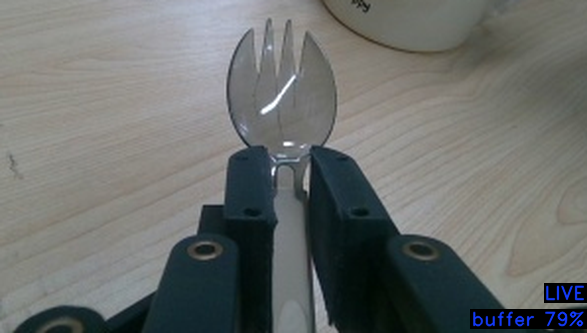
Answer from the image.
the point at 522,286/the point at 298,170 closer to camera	the point at 298,170
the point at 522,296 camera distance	22cm
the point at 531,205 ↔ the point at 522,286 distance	6cm
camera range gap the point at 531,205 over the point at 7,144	6cm
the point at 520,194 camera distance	26cm
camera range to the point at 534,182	27cm
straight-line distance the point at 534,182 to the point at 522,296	8cm
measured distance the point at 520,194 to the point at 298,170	19cm
